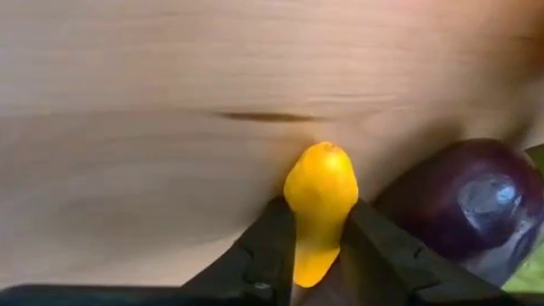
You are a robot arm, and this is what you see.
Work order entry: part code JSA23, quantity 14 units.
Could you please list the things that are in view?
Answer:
In view are a yellow elongated object, a dark purple eggplant, black gripper fingers, a light wooden surface and something green at the right edge.
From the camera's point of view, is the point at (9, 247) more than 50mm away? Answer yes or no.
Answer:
yes
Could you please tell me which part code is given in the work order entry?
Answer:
The part code given in the work order entry is JSA23.
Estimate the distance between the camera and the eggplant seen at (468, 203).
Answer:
103mm
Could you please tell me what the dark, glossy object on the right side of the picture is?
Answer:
A purple eggplant
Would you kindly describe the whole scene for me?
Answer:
A black gripper is closed around or positioned over a yellow, elongated object above a light wooden surface with a dark mark in the grain. To the right lies a shiny dark purple eggplant, with a bit of something green at the edge of the view. The picture is somewhat blurry in places.
